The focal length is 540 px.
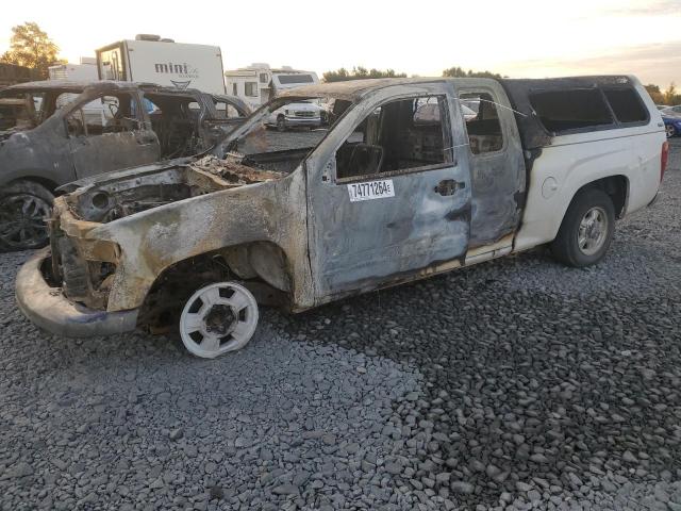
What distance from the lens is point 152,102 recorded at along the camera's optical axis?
7.44 metres

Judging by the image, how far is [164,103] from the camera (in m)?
7.60

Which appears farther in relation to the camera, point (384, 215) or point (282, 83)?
point (282, 83)

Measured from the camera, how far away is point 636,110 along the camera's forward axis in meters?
5.30

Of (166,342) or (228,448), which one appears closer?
(228,448)

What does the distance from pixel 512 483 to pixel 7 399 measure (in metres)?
2.82

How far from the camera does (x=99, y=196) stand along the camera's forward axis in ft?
13.5

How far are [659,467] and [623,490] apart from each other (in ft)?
0.91

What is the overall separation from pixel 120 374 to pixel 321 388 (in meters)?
1.29

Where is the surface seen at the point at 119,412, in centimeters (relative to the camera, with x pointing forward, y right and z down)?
(301, -123, 88)

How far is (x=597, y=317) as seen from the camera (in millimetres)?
4121

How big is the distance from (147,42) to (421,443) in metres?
15.7

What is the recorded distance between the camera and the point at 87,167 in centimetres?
615

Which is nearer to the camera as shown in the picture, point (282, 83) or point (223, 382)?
point (223, 382)

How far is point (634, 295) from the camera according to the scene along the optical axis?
452 cm

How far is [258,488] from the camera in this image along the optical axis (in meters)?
2.46

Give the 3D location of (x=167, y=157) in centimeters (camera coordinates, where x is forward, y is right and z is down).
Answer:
(741, -238, -135)

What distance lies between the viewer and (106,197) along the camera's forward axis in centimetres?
412

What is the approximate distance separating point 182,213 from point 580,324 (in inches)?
116

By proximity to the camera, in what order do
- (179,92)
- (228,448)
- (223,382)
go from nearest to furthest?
(228,448), (223,382), (179,92)

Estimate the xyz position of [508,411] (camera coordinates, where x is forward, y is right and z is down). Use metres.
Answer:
(3.00, 0.93, 0.87)

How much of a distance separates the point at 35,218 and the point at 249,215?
3.72 m

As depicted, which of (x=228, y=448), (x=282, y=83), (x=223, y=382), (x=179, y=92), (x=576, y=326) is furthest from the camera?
(x=282, y=83)
